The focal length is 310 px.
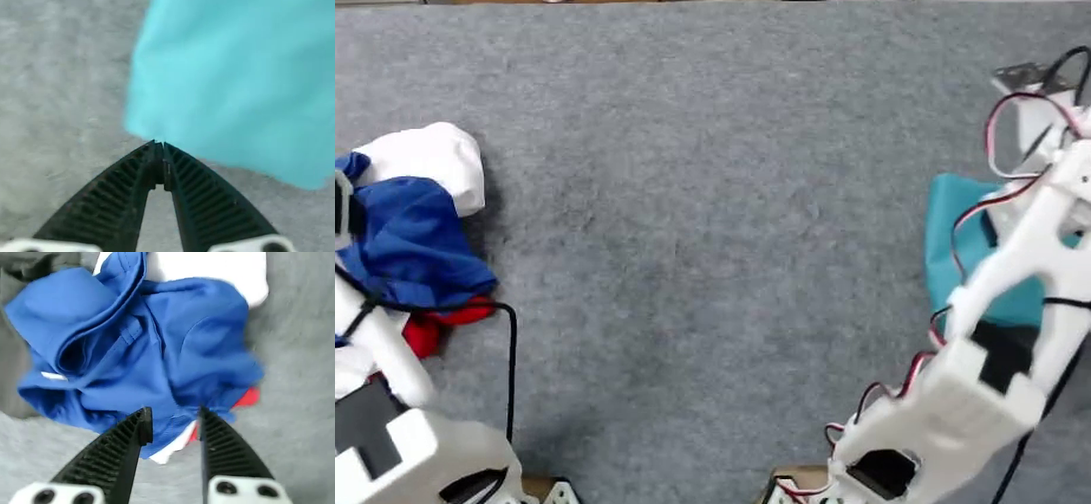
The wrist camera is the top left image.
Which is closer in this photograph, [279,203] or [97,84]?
[97,84]

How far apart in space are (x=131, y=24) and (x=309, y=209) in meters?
0.218

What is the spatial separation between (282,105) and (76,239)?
0.168 m

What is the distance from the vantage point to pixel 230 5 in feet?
0.602

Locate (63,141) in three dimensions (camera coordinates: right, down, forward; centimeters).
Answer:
(-7.9, 1.2, 23.9)

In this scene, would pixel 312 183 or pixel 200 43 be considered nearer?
pixel 200 43

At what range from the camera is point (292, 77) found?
200 mm

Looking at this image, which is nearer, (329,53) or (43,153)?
(329,53)

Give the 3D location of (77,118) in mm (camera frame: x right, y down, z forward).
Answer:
(-67, -5, 231)

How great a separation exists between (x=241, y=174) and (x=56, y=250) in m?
0.200

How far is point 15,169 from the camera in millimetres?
248

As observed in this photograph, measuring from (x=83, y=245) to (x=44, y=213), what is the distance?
20.7 cm

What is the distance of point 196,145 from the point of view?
0.722 ft

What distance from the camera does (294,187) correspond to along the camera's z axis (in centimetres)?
26.2

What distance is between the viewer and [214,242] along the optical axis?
3.34 inches

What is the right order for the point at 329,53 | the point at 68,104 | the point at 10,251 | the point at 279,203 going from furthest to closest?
the point at 279,203
the point at 68,104
the point at 329,53
the point at 10,251

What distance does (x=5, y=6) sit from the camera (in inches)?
7.79

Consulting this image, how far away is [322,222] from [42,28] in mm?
280

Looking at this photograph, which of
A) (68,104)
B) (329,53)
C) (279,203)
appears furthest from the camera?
(279,203)

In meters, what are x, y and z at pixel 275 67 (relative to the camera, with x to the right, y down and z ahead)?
(0.071, -0.039, 0.198)

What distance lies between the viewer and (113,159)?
24.7 centimetres

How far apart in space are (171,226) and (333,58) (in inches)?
7.35

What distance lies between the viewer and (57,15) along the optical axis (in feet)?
0.658
